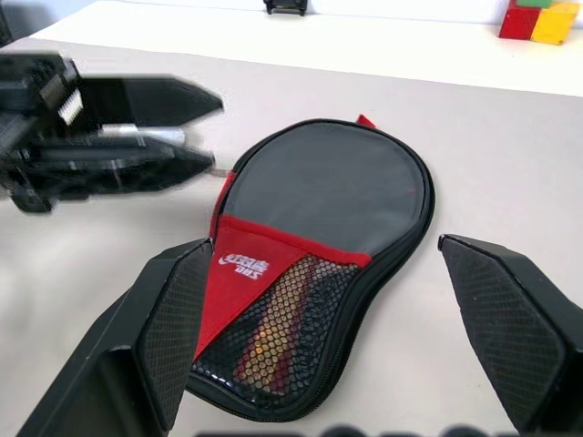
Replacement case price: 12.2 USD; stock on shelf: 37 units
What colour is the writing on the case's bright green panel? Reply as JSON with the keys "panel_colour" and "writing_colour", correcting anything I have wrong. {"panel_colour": "red, not green", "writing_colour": "white"}
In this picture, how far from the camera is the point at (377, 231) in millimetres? 279 millimeters
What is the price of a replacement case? A replacement case costs 12.2 USD.
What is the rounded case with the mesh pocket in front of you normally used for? It is normally used for storing and carrying a table tennis paddle.
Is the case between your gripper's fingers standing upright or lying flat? The case is lying flat on the table.
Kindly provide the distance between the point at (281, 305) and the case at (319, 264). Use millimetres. 41 millimeters
